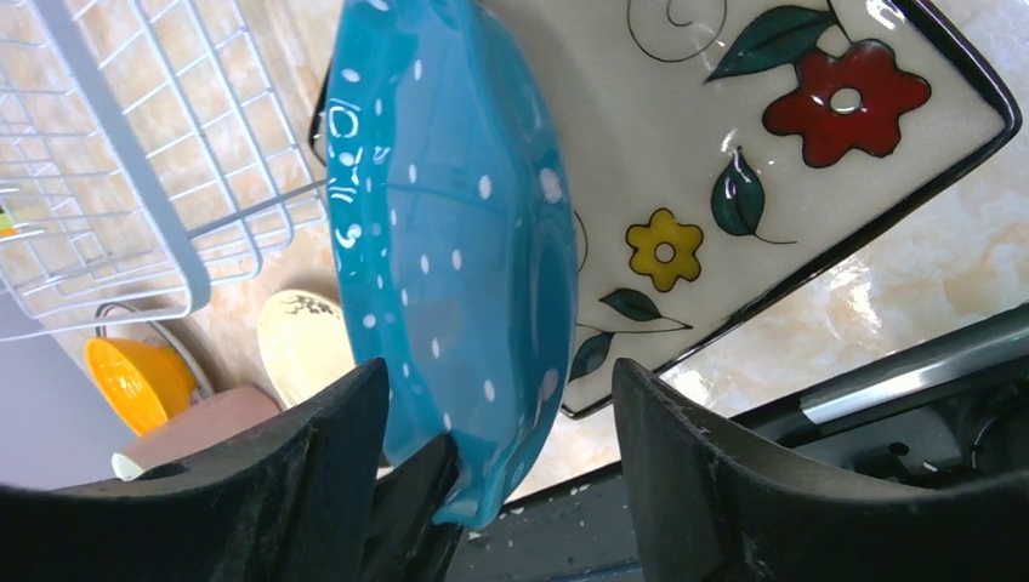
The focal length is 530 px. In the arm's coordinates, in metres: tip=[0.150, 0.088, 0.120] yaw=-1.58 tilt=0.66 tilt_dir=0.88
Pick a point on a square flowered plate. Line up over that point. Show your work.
Square flowered plate: pixel (769, 121)
Spot straight below the gripper: (626, 249)
Gap right in the picture ≈ 0.046 m
Gap up in the picture ≈ 0.058 m
Picture right, in the arm's axes = (cos(yaw), sin(yaw)) = (cos(-1.58), sin(-1.58)) = (-0.009, -1.000)
Picture up, in the arm's axes = (-sin(yaw), cos(yaw)) = (1.000, -0.009)
Move = gap right × picture right + gap up × picture up = 0.046 × (-0.009, -1.000) + 0.058 × (1.000, -0.009) = (0.058, -0.047) m
Target = tip + move = (0.150, 0.088) + (0.058, -0.047) = (0.208, 0.041) m
Length of the move = √(0.058² + (-0.047)²) = 0.075 m
Lined up before the move (within 0.02 m)? 0.075 ≥ 0.02, so no
